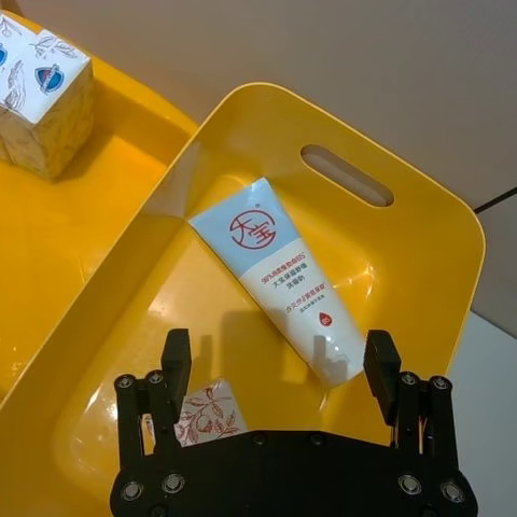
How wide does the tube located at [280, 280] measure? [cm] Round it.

Just about 6 cm.

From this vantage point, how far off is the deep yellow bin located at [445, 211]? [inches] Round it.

Its depth is about 12 in.

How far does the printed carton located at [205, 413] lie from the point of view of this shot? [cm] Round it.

It's roughly 33 cm from the lens.

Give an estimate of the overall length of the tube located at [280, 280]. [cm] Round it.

It's about 18 cm long.

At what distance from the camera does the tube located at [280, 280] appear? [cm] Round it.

I'd estimate 34 cm.

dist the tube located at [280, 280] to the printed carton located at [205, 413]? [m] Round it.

It comes to 0.12 m.

